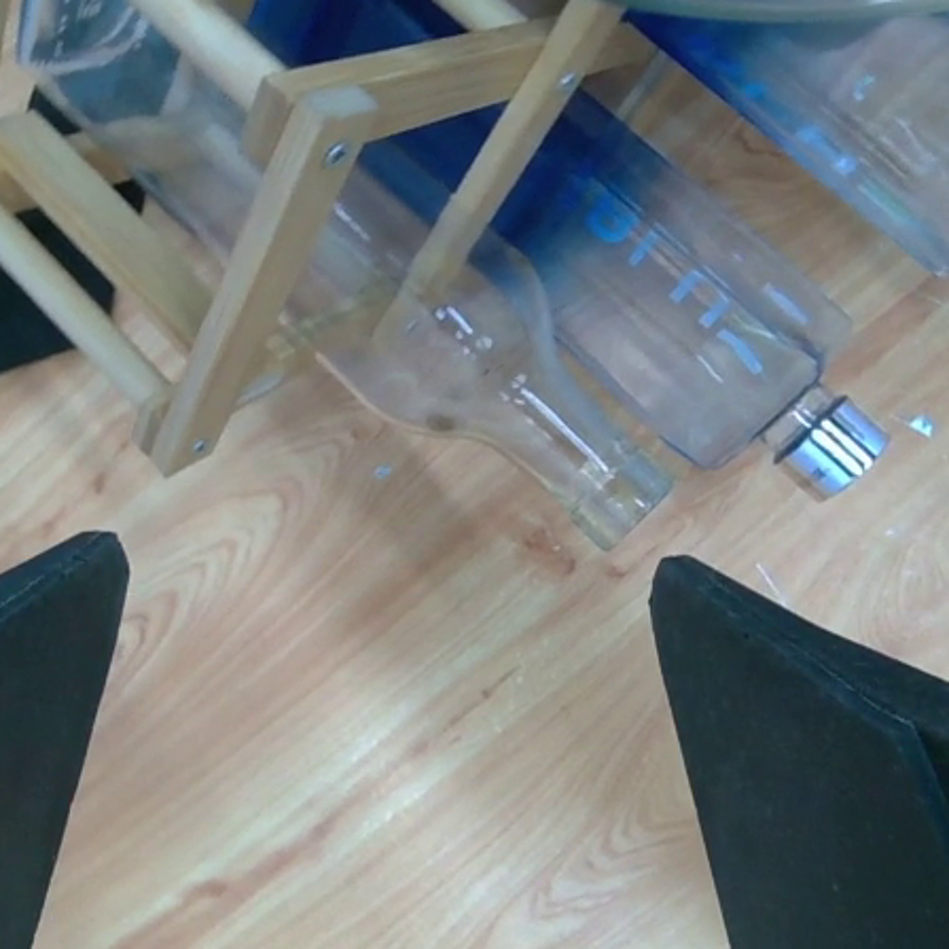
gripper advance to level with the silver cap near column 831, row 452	0.121m
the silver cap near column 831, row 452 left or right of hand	Right
